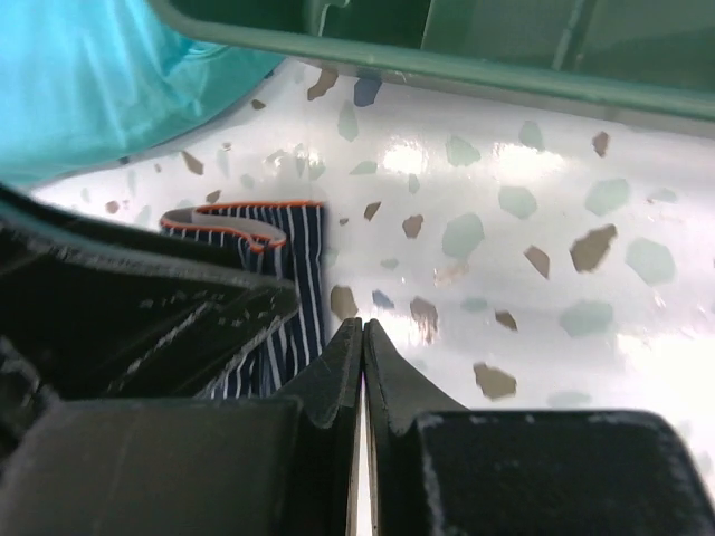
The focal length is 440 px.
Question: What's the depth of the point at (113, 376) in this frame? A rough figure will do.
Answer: Estimated at 0.12 metres.

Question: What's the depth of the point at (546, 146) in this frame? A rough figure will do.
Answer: Estimated at 0.17 metres.

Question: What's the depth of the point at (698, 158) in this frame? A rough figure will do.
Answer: Estimated at 0.15 metres.

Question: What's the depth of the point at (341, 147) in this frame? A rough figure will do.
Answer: Estimated at 0.20 metres.

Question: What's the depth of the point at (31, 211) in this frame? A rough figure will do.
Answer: Estimated at 0.14 metres.

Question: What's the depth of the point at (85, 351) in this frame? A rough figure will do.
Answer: Estimated at 0.12 metres.

